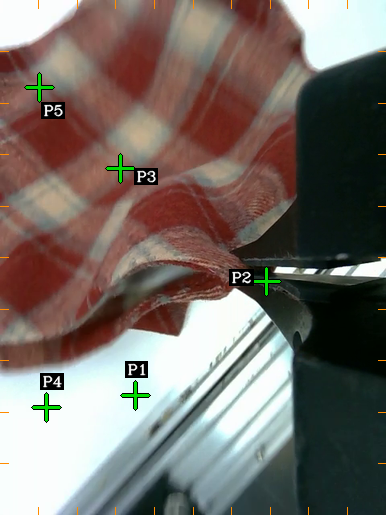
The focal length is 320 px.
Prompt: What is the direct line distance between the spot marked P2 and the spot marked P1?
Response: 286 millimetres

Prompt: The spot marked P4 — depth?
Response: 329 millimetres

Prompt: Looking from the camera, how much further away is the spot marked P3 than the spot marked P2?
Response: 217 millimetres

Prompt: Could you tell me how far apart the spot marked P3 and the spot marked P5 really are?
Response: 110 millimetres

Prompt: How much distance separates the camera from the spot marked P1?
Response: 333 millimetres

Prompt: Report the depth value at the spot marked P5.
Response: 306 millimetres

